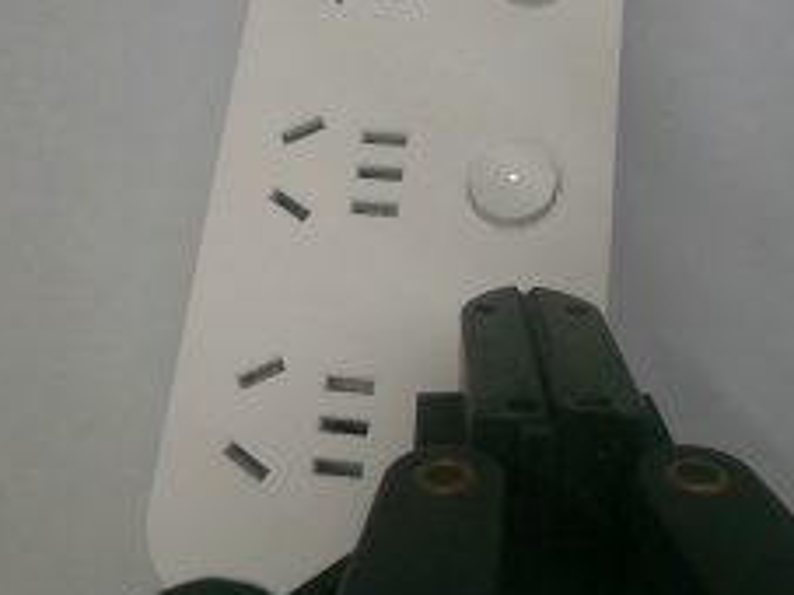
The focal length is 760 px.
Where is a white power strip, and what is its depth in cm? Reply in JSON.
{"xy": [414, 180], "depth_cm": 12.2}
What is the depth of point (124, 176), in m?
0.16
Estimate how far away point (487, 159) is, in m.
0.12
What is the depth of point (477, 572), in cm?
6.0
